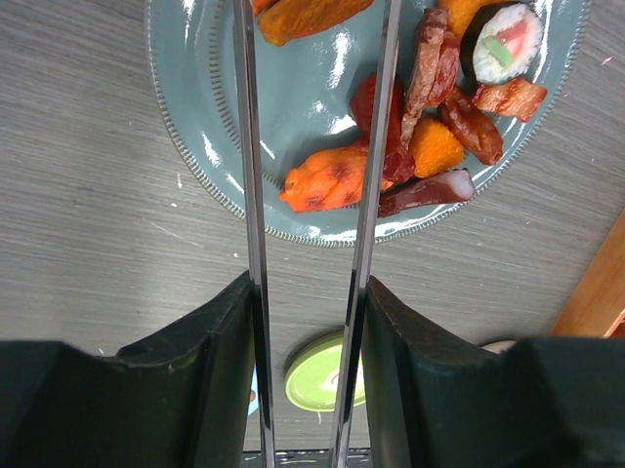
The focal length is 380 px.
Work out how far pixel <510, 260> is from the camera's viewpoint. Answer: Roughly 33.5 cm.
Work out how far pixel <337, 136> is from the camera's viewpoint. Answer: Roughly 21.7 cm.
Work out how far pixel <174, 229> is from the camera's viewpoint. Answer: Roughly 24.3 cm.
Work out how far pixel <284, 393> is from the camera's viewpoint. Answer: Roughly 38.8 cm.
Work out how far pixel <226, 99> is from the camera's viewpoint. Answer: Roughly 18.8 cm.
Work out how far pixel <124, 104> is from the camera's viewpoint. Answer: Roughly 19.2 cm.
